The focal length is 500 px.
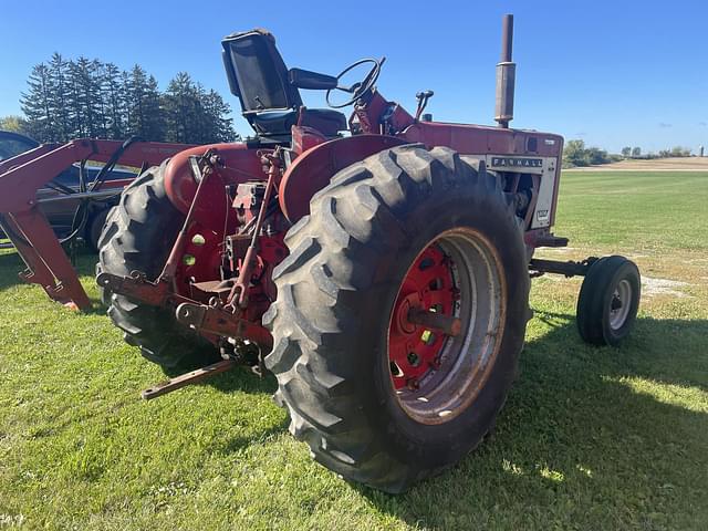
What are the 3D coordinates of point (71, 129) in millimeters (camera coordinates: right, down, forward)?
(-25922, -12428, 45469)

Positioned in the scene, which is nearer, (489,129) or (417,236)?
(417,236)

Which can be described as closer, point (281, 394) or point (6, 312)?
point (281, 394)

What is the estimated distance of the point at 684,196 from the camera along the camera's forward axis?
2316 centimetres

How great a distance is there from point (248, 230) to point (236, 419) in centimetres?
114

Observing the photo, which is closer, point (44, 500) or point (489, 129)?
point (44, 500)

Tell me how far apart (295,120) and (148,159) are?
4.28 meters

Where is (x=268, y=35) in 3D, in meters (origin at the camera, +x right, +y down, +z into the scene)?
(-0.53, -1.41, 3.05)

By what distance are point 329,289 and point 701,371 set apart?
10.8 ft

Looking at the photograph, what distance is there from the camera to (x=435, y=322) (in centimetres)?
246

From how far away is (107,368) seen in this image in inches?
149

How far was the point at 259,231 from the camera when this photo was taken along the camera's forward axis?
252cm

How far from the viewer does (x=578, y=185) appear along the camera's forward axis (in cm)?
3481

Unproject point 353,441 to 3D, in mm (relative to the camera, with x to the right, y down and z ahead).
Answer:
(-2, 683, 1918)

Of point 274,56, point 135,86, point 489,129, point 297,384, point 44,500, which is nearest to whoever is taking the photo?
point 297,384

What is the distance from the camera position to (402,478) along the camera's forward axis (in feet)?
6.93

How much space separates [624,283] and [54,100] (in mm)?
55149

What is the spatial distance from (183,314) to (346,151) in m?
1.15

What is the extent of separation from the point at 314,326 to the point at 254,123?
6.69 ft

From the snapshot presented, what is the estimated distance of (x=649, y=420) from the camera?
2881 mm

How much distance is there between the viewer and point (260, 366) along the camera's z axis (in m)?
2.71

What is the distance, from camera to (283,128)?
3250mm

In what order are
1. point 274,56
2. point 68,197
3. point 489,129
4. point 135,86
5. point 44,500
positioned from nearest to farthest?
point 44,500 < point 274,56 < point 489,129 < point 68,197 < point 135,86
